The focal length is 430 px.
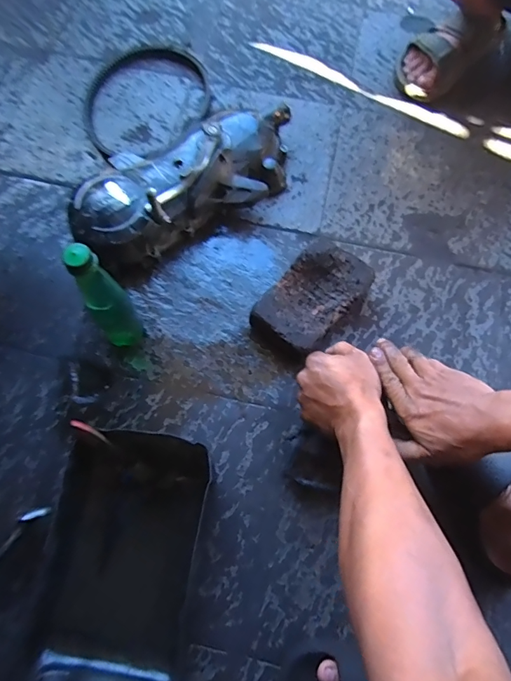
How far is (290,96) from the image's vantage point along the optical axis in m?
0.813

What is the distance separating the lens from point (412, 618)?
0.263 m

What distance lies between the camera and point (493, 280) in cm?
68.7

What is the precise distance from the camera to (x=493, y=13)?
29.91 inches

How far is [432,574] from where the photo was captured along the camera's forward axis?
292 mm

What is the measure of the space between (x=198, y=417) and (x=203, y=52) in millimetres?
720

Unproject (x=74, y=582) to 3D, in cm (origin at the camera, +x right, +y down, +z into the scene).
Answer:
(-21.8, 29.3, 51.8)

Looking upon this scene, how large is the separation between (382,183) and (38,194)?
0.589m

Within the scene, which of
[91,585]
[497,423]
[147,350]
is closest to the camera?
[497,423]

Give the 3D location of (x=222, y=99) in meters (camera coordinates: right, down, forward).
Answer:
(-0.062, -0.453, 0.807)

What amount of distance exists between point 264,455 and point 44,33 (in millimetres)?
918

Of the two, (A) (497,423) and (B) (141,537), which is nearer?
(A) (497,423)

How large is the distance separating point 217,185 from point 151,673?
648mm

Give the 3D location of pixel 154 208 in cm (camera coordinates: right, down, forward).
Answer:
(-14.0, -18.4, 59.6)

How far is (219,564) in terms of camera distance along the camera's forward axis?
0.541 m

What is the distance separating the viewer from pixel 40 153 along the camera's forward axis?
0.753 meters

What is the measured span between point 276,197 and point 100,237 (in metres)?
0.302

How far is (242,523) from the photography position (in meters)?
0.558

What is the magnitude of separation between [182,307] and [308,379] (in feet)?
0.864

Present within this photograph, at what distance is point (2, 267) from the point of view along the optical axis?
0.681m

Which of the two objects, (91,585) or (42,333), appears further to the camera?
(42,333)

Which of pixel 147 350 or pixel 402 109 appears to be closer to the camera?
pixel 147 350

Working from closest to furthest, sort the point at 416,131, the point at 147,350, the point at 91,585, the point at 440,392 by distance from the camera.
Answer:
the point at 440,392
the point at 91,585
the point at 147,350
the point at 416,131
